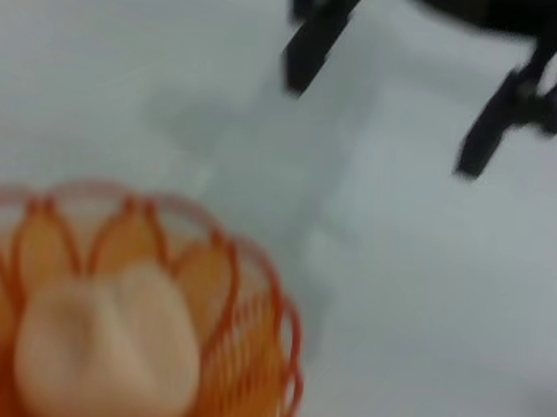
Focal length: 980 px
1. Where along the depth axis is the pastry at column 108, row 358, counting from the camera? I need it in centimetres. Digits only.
27.6
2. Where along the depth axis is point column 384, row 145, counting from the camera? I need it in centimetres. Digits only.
51.2
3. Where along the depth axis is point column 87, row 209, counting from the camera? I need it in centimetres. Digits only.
34.7
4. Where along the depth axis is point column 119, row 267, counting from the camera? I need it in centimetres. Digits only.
34.4
